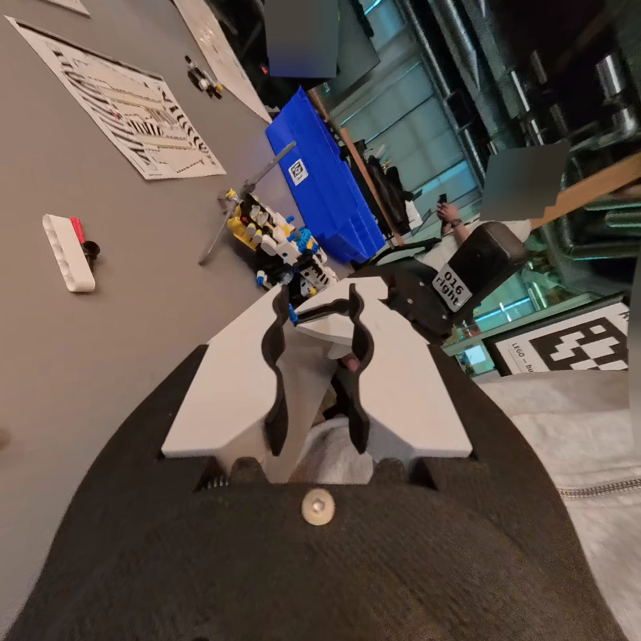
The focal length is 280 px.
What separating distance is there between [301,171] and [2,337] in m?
0.505

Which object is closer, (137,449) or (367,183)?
(137,449)

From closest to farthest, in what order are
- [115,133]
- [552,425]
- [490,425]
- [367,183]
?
[490,425], [115,133], [552,425], [367,183]

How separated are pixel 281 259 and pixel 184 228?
0.089 meters

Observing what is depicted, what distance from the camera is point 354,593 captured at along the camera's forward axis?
0.136 ft

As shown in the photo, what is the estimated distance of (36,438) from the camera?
0.331ft

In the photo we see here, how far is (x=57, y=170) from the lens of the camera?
150 millimetres

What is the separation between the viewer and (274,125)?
0.544 m

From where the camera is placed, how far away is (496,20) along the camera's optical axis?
3361mm

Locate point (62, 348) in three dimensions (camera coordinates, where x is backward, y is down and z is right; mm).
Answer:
(-119, 11, -108)

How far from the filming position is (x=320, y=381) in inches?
11.83

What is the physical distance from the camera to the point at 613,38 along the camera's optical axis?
237.6 centimetres

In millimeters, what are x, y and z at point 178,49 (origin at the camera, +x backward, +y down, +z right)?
(-364, -360, -186)

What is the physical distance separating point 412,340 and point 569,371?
0.324m

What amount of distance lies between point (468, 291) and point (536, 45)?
16.031 ft

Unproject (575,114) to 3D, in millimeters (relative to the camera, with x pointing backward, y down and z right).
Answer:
(-3072, -2340, 2882)

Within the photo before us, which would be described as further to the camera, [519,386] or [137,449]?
[519,386]

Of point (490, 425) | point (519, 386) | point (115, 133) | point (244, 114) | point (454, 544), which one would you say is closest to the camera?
point (454, 544)

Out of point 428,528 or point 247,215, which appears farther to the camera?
point 247,215

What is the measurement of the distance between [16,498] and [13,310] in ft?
0.222

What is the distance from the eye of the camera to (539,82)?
3281 mm

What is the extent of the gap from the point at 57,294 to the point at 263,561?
0.144 m

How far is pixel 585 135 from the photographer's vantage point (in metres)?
3.034
